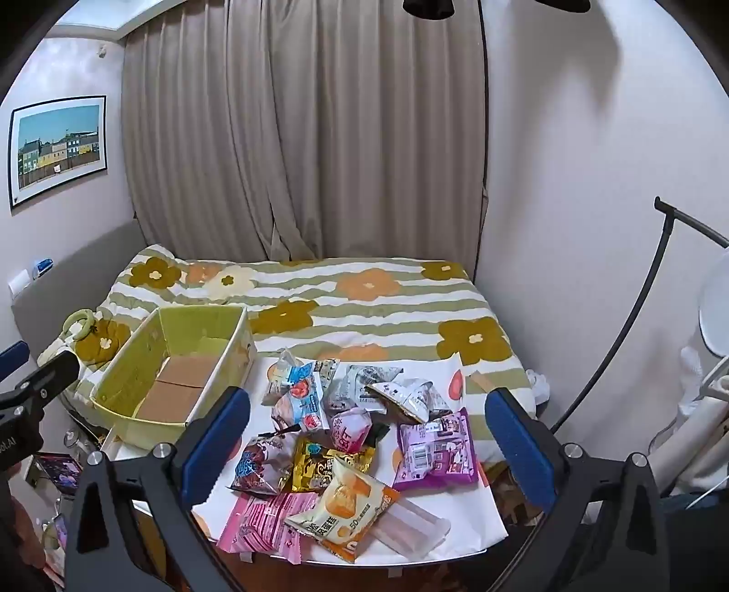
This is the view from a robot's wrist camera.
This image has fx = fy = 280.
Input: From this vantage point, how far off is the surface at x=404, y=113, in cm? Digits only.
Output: 120.7
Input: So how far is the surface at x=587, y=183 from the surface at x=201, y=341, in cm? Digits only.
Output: 114.4
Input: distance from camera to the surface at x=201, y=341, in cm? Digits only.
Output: 56.9
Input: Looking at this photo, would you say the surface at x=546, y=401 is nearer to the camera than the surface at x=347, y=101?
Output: Yes.
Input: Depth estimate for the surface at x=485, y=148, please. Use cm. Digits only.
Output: 124.7
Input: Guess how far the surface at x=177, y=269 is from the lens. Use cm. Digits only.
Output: 131.9
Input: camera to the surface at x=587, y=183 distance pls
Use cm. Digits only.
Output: 57.6
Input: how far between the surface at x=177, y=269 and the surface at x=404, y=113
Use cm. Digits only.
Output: 151.1
